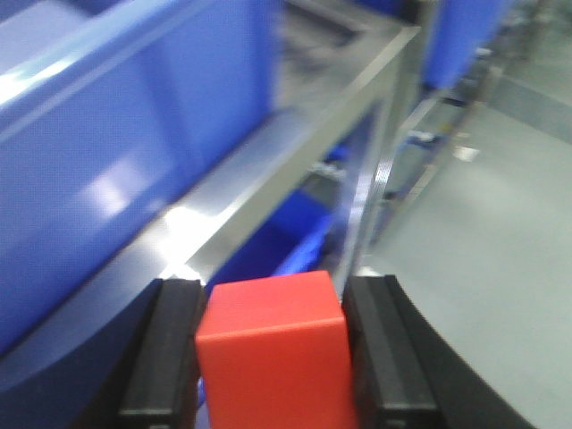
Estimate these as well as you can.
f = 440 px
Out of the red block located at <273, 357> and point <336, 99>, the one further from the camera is point <336, 99>.
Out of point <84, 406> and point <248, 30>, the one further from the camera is point <248, 30>.
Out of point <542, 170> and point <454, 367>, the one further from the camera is point <542, 170>.
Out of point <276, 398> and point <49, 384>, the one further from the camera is point <276, 398>.
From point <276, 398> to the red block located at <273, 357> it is 11 millimeters.
